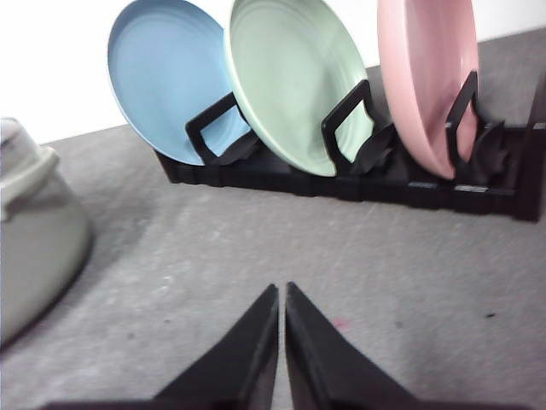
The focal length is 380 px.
**Question:** I want the one farther from the camera, the spot at 66,306 or the blue plate at 165,81.
**Answer:** the blue plate at 165,81

**Question:** I want the one farther from the camera, the pink plate at 426,76 or the spot at 258,207.
**Answer:** the spot at 258,207

**Question:** I want the one farther from the camera, the spot at 246,318 or the spot at 337,389.
**Answer:** the spot at 246,318

